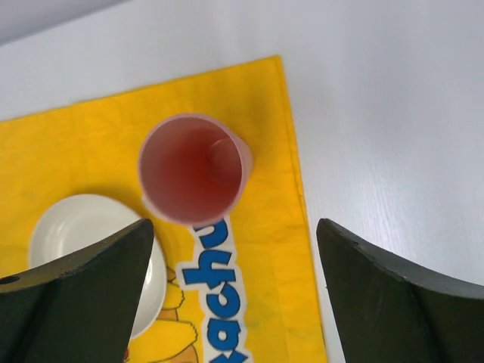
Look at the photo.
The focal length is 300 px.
How far away along the pointing direction is the yellow placemat located at (79, 147) from the gripper fingertips? Reply in plain English.
20.2cm or so.
Fingertips to the cup located at (193, 164): how far? Reply in plain English.
Close to 17.7cm.
How far left or right of the fingertips is the yellow placemat located at (79, 147)? Reply in plain English.
20.6cm to the left to line up with the yellow placemat located at (79, 147).
Is the plate located at (81, 219) within a radius of 10cm around the gripper fingertips?
No.
